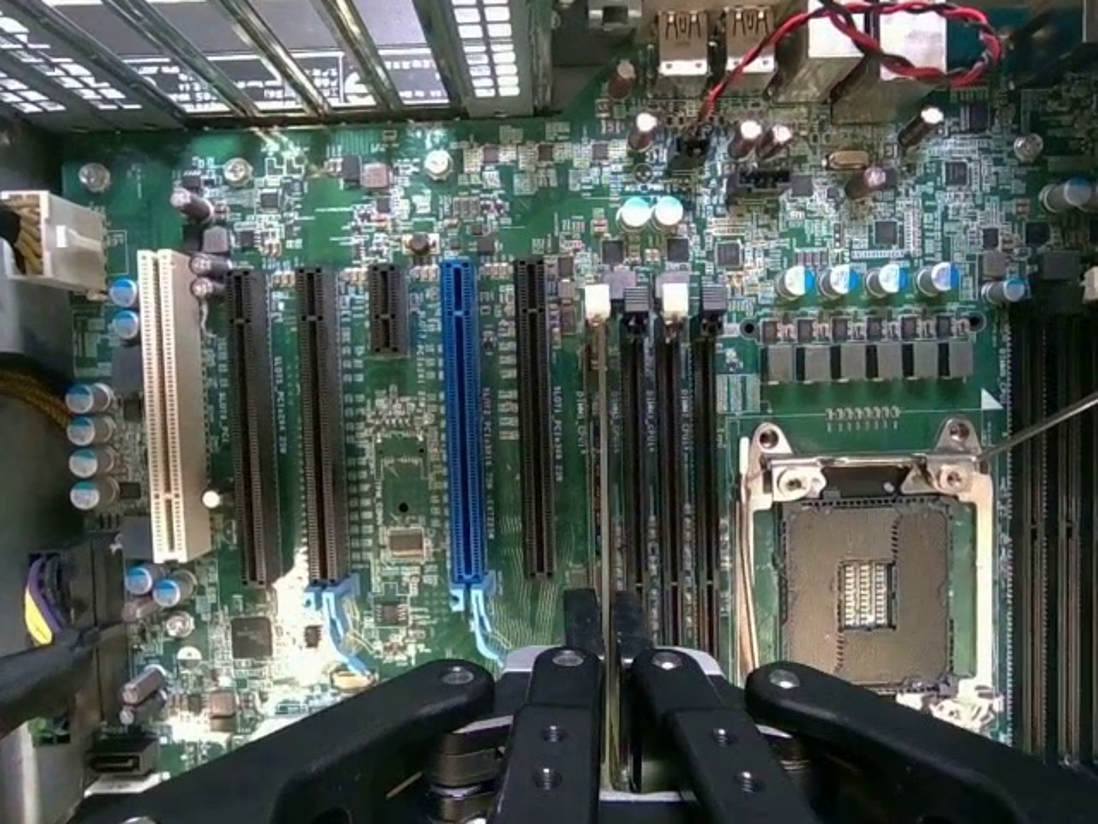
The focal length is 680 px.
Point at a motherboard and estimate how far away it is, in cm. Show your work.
Location: (443, 376)
Edges: (71, 426), (1010, 388)
Span in the image = sqrt((1010 - 71)^2 + (426 - 388)^2) = 940 px
Real span ≈ 26.8 cm
Distance = focal length * real span / span in the image = 680 * 26.8 / 940 = 19.4 cm
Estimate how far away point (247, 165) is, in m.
0.191
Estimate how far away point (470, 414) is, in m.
0.187
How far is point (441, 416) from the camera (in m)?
0.196
